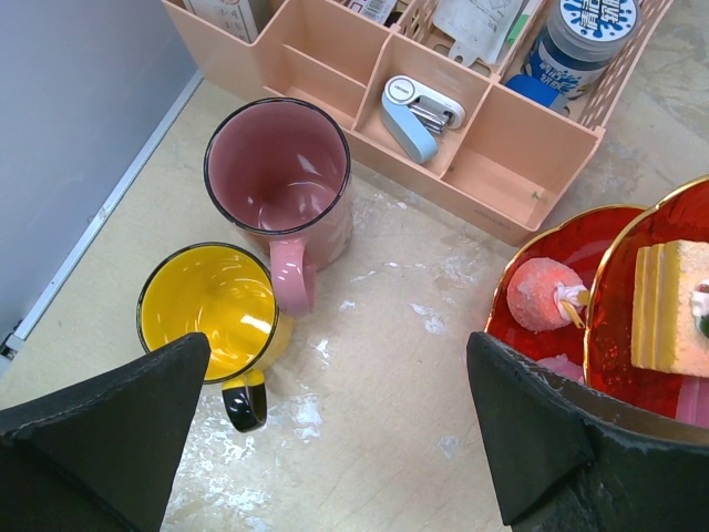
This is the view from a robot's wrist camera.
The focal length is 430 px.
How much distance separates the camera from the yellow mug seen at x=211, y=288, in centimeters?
33.2cm
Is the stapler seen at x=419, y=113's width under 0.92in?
no
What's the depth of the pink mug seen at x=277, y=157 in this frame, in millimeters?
311mm
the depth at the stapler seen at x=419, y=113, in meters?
0.338m
